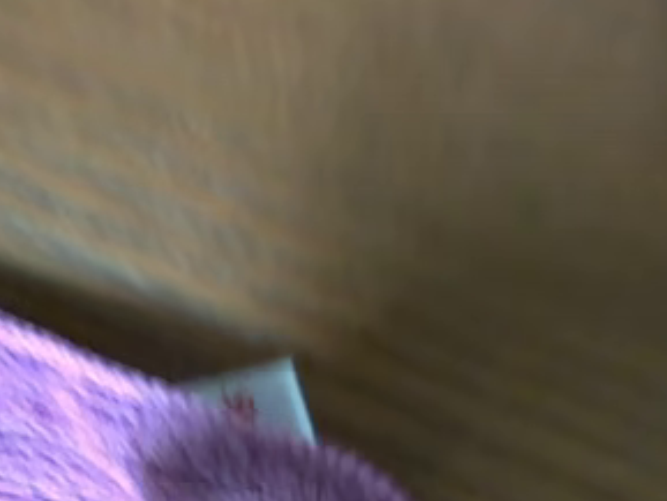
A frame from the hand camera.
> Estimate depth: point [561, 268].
about 0.120 metres
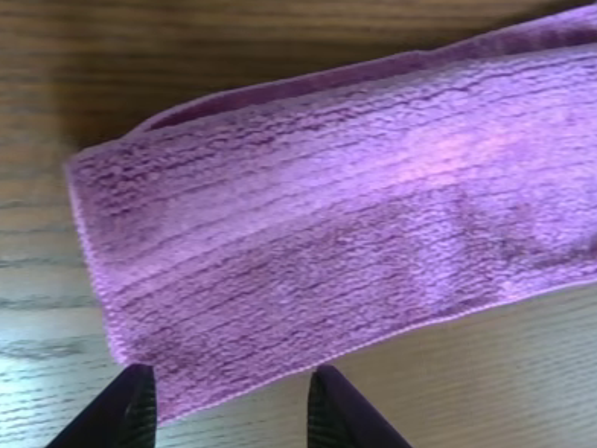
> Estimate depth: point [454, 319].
about 0.253 metres
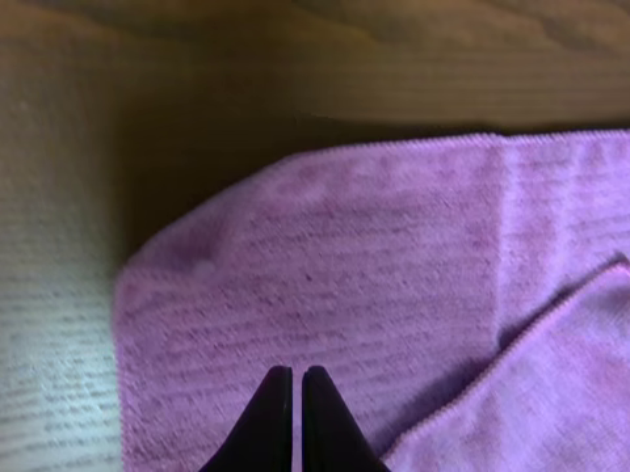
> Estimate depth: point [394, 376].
about 0.176 metres
